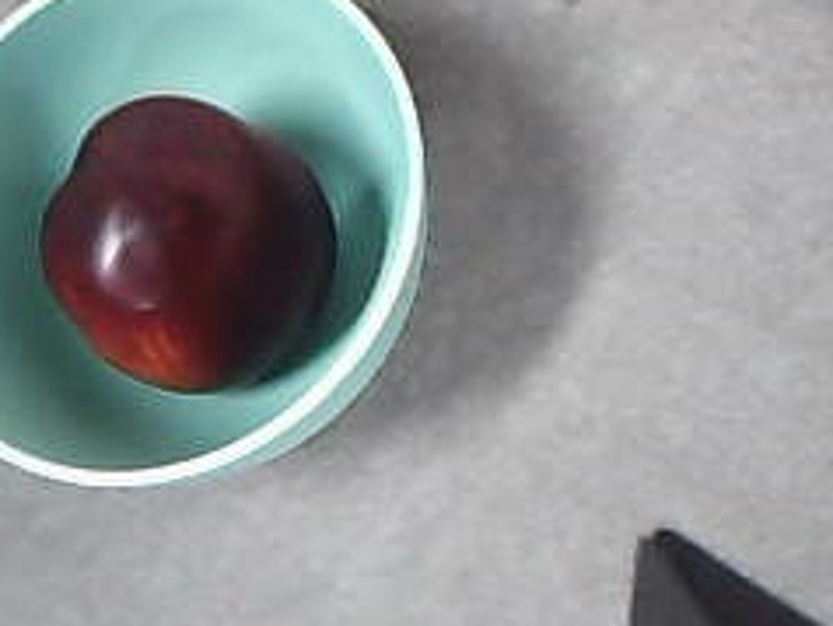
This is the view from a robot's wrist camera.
Trimming one side off the image so that the plum is cut out, which side goes, the right or left?
Left

If this photo were mirrored left to right, would the plum end up on the left half?
No

